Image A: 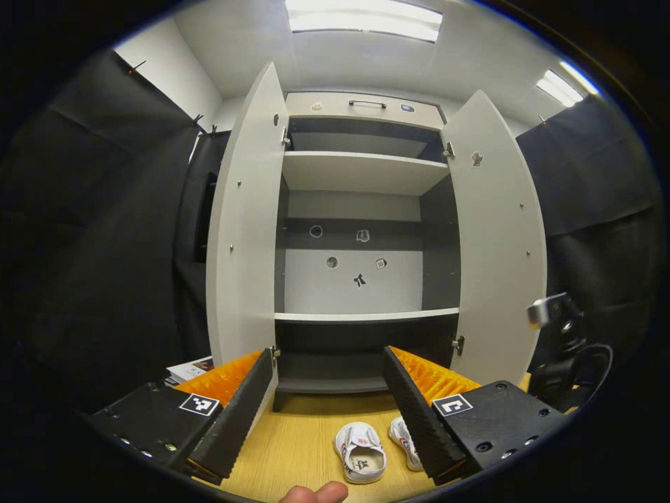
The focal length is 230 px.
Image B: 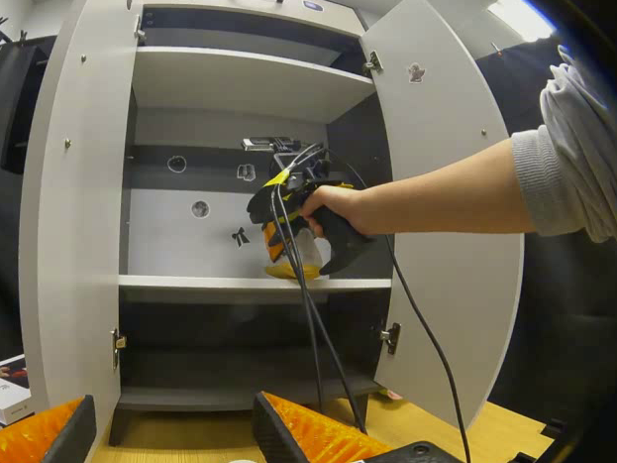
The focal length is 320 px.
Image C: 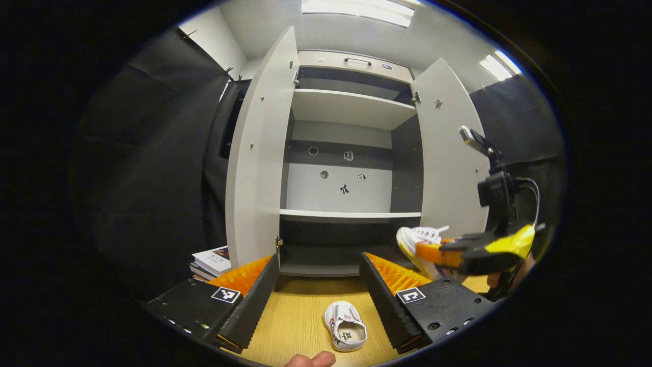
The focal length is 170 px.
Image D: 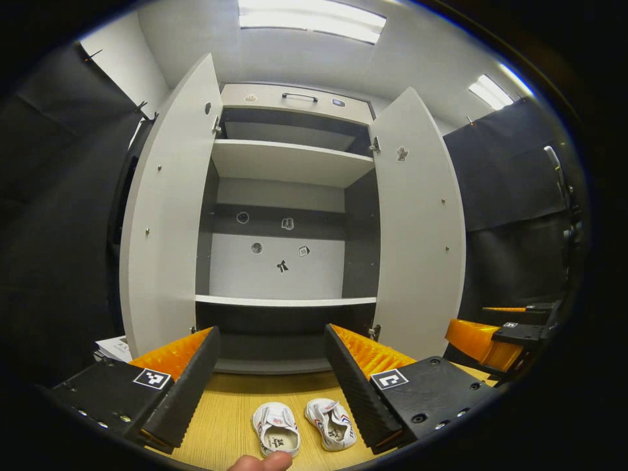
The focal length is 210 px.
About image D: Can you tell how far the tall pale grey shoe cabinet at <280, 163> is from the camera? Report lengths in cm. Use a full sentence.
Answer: The camera is separated from the tall pale grey shoe cabinet at <280, 163> by 59.3 centimeters.
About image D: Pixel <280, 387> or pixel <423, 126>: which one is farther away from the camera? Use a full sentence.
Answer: When pixel <280, 387> and pixel <423, 126> are compared by camera distance, the farther is pixel <280, 387>.
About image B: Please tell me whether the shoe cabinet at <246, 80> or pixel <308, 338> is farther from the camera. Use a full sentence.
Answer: Ranking the shoe cabinet at <246, 80> and pixel <308, 338> by depth, the farther comes out as pixel <308, 338>.
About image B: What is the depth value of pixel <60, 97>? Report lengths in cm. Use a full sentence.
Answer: From where the picture was taken, pixel <60, 97> is about 15.5 centimeters away.
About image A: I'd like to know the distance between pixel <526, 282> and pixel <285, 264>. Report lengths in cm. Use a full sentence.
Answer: The actual distance between pixel <526, 282> and pixel <285, 264> is close to 66.4 centimeters.
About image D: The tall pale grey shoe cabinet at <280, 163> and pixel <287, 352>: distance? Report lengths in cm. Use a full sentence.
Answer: Taking depth into account, the tall pale grey shoe cabinet at <280, 163> and pixel <287, 352> are 61.8 centimeters apart.
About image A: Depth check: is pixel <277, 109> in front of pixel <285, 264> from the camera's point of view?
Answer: yes
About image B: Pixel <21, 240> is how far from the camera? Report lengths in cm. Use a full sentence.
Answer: Pixel <21, 240> is at a depth of 13.2 centimeters.
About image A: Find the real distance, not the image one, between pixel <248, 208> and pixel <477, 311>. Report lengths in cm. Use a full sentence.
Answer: The real-world distance between pixel <248, 208> and pixel <477, 311> is approximately 49.2 centimeters.
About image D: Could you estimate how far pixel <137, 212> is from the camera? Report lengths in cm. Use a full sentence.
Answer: From where the picture was taken, pixel <137, 212> is about 17.0 centimeters away.
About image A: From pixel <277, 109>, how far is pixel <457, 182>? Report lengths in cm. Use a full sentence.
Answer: Taking depth into account, pixel <277, 109> and pixel <457, 182> are 48.6 centimeters apart.
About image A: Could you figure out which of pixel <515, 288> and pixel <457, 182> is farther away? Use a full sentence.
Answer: Of pixel <515, 288> and pixel <457, 182>, the camera is farther from pixel <457, 182>.
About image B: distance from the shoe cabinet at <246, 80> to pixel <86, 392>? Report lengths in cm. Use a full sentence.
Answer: The segment joining the shoe cabinet at <246, 80> and pixel <86, 392> has a length of 63.3 centimeters.
